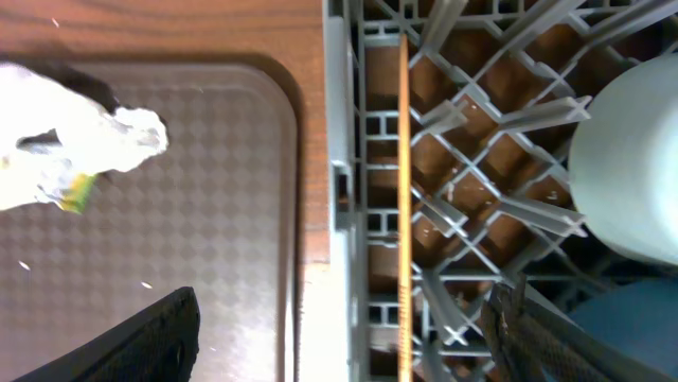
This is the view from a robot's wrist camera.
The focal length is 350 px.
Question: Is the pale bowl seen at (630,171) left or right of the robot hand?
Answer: right

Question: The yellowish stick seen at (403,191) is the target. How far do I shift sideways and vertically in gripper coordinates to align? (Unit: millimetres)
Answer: 42 millimetres right, 22 millimetres down

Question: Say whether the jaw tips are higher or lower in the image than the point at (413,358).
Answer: higher

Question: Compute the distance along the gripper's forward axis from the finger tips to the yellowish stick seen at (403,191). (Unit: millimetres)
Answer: around 129 millimetres

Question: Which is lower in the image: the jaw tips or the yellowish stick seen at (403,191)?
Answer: the jaw tips

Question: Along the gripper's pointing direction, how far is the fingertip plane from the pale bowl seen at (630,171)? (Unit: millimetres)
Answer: around 75 millimetres

